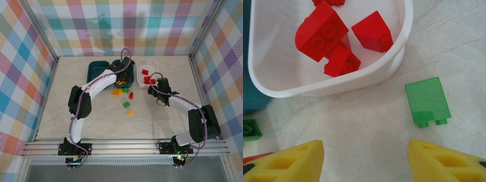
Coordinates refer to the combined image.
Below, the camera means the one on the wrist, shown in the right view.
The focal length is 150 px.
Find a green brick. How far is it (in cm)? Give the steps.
Position in the image: (428, 100)
Opposite edges: (422, 80), (432, 121)
Apparent span = sqrt((432 - 422)^2 + (121 - 80)^2) = 42 px
True span ≈ 3.8 cm
Depth = focal length * true span / apparent span = 150 * 3.8 / 42 = 13.6 cm
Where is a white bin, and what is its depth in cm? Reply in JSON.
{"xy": [357, 81], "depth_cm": 12.0}
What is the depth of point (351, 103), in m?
0.18
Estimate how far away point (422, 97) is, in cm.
13.7
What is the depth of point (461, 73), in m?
0.14
